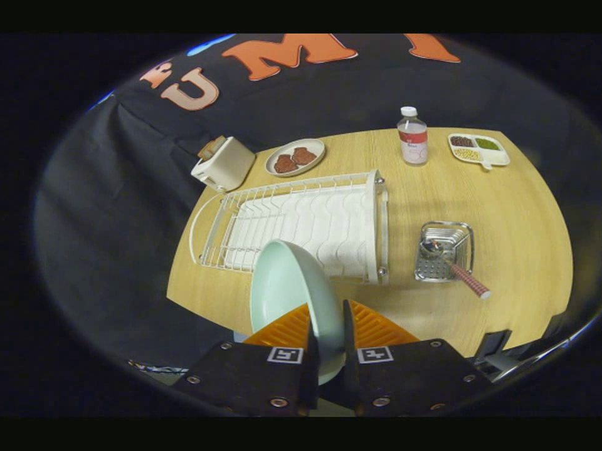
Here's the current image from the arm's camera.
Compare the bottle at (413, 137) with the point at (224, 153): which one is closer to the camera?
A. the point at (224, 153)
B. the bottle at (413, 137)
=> B
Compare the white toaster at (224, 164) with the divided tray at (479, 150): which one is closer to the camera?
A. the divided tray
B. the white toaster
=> A
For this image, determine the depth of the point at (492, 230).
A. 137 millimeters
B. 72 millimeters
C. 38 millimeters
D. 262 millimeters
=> D
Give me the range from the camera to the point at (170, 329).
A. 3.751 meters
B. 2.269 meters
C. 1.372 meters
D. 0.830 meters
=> D
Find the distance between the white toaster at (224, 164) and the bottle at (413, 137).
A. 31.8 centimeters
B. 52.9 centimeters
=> B
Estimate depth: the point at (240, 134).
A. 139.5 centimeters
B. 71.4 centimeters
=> B
